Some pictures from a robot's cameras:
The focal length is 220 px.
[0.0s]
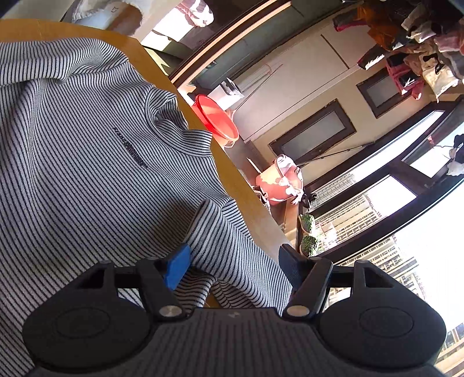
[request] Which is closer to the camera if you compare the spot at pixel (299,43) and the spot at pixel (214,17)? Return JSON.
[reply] {"estimate": "spot at pixel (214,17)"}
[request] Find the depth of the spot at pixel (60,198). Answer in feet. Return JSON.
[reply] {"estimate_ft": 0.4}
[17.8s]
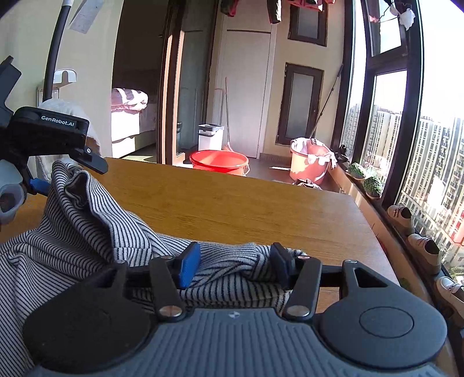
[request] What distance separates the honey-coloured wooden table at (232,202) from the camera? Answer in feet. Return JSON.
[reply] {"estimate_ft": 1.1}
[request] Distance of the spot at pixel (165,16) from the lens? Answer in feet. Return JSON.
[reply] {"estimate_ft": 3.8}
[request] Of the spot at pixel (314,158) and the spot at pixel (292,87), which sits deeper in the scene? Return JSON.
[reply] {"estimate": "spot at pixel (292,87)"}
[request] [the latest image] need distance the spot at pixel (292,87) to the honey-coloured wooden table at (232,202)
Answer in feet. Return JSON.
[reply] {"estimate_ft": 7.5}
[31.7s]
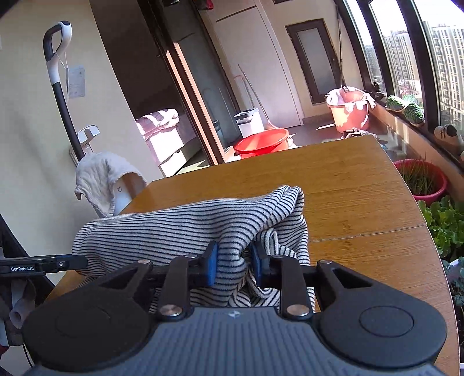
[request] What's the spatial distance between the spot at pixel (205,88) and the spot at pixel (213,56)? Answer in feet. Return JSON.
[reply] {"estimate_ft": 1.3}
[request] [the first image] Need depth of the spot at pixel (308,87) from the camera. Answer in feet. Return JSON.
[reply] {"estimate_ft": 6.7}
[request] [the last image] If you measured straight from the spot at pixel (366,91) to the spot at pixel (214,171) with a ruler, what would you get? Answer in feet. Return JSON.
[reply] {"estimate_ft": 7.2}
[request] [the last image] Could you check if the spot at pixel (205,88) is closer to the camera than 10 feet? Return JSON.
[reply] {"estimate": true}
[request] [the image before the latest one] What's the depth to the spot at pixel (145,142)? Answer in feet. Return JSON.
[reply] {"estimate_ft": 7.5}
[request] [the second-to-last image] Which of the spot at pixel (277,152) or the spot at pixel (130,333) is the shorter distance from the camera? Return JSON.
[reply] {"estimate": "spot at pixel (130,333)"}
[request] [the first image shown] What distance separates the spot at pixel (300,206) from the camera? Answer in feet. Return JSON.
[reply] {"estimate_ft": 6.7}
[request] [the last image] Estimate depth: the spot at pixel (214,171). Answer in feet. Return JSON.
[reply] {"estimate_ft": 1.6}
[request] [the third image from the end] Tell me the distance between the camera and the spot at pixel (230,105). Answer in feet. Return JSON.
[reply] {"estimate_ft": 6.3}
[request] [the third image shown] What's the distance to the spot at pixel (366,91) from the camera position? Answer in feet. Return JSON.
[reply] {"estimate_ft": 5.8}
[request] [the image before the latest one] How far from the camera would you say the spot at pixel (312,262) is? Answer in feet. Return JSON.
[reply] {"estimate_ft": 0.3}
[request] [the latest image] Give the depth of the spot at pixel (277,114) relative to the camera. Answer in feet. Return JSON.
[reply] {"estimate_ft": 7.6}
